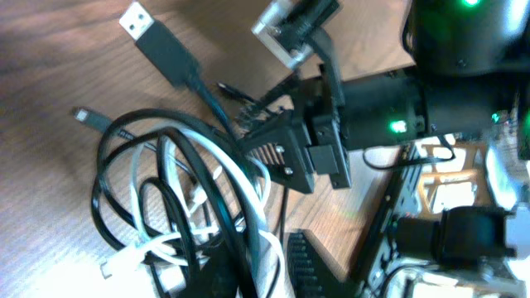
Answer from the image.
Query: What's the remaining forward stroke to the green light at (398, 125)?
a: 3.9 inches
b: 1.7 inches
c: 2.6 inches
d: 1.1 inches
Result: a
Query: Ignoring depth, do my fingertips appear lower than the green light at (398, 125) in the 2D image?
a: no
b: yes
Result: b
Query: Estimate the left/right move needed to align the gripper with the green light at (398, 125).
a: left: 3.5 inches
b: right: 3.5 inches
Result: b
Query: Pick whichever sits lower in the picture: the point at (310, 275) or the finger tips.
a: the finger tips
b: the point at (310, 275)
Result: b
